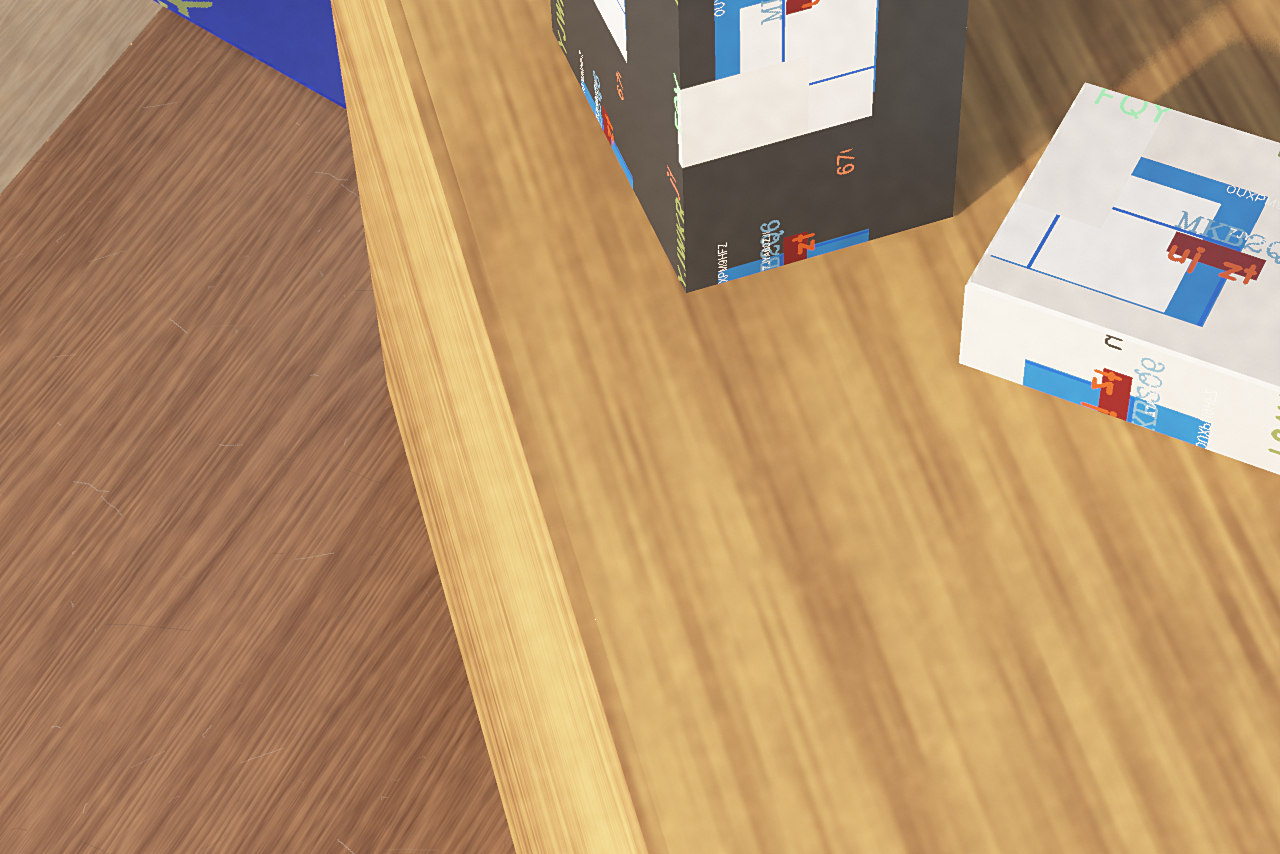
depth of the point at [682, 811]
Answer in a sentence.

The depth is 58.0 centimetres.

Between the point at [154, 767] and the point at [876, 270], what's closest to the camera? Answer in a sentence.

The point at [876, 270] is nearer the lens.

I'm trying to tell which is farther from the camera, the point at [270, 470] or the point at [459, 492]. Answer in a sentence.

It's the point at [270, 470].

Compare the depth of the point at [339, 209] and the point at [582, 846]; which is closer to the camera? Tell me briefly.

Closer: the point at [582, 846]

